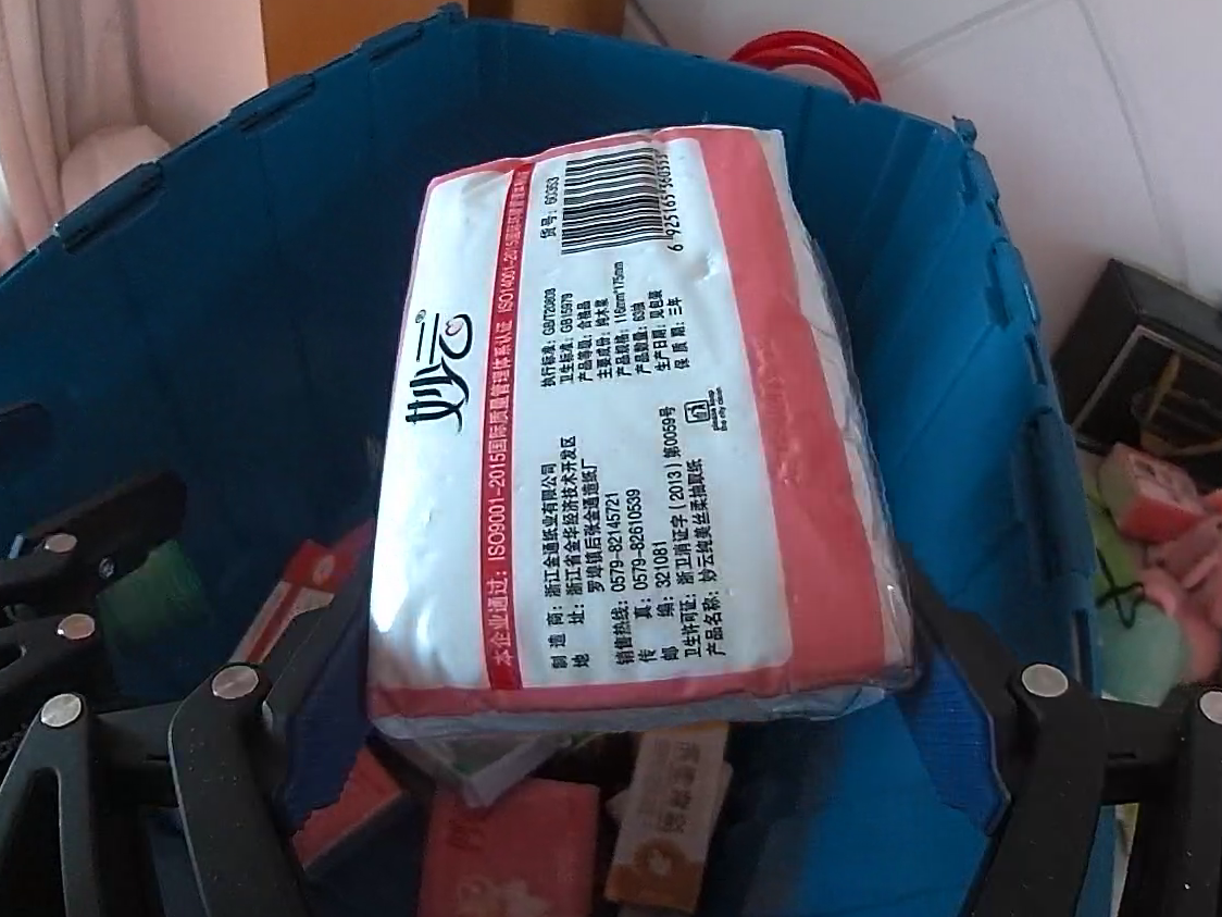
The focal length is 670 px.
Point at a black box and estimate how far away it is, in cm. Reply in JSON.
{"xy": [1163, 371], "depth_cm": 52.1}
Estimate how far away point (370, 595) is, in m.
0.09
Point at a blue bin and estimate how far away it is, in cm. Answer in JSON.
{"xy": [209, 322], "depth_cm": 29.2}
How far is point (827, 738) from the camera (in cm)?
24.9
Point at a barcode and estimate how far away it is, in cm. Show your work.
Position in the image: (613, 189)
Edges: (561, 205), (662, 190)
Apparent span = √((662 - 561)² + (205 - 190)²) = 102 px
True span ≈ 1.9 cm
Depth = focal length · true span / apparent span = 670 · 1.9 / 102 = 12.5 cm
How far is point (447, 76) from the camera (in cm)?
44.7
